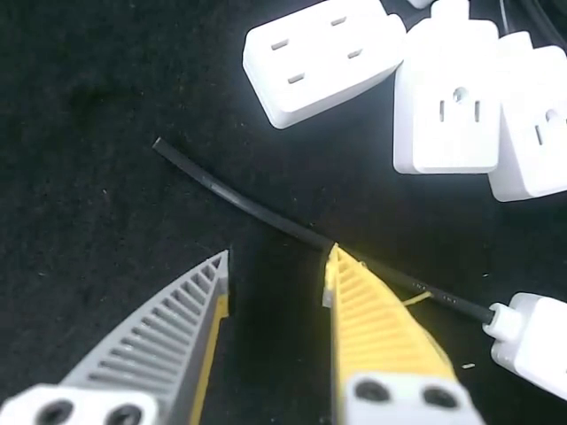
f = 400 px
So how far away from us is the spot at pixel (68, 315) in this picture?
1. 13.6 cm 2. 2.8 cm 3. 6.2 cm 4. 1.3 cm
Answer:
1. 13.6 cm
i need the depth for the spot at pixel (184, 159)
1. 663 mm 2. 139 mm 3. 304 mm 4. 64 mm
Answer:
2. 139 mm
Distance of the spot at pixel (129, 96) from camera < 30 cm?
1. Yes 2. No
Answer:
1. Yes
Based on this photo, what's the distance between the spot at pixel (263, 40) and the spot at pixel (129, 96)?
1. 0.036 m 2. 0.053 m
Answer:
2. 0.053 m
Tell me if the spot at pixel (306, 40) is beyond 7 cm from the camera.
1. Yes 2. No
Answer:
1. Yes
